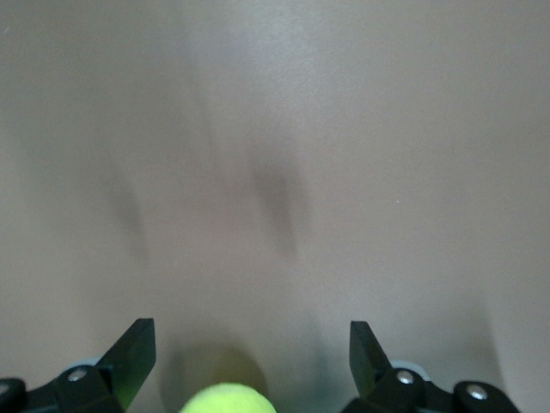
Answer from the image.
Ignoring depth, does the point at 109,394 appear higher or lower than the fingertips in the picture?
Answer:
lower
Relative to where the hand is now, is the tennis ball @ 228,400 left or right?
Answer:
left
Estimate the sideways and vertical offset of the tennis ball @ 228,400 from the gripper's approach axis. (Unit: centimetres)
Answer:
left by 1.9; down by 6.2
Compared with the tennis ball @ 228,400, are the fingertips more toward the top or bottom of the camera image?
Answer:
top
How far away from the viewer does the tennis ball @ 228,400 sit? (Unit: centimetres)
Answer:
20.1
